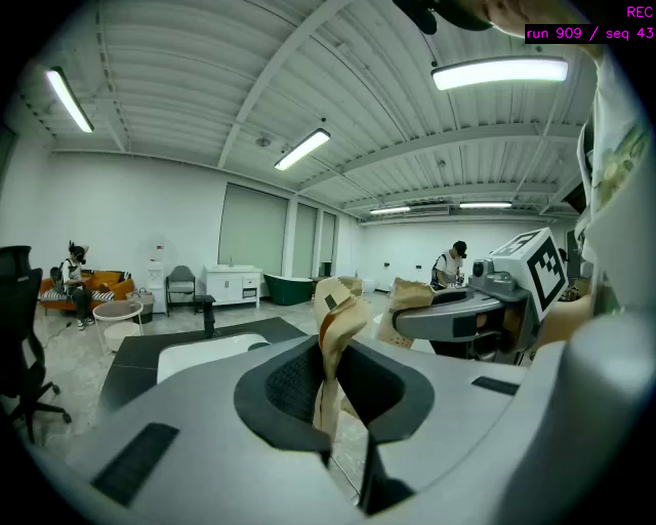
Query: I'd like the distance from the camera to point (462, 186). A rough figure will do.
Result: Roughly 9 ft.
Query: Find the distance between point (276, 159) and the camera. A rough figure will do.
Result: Roughly 9 ft.
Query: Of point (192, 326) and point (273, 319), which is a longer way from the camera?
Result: Point (192, 326).
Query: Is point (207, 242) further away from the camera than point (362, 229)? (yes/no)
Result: No.
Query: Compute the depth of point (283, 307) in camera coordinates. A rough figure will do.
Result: Roughly 11 ft.
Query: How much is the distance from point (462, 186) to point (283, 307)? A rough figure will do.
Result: Roughly 17 ft.
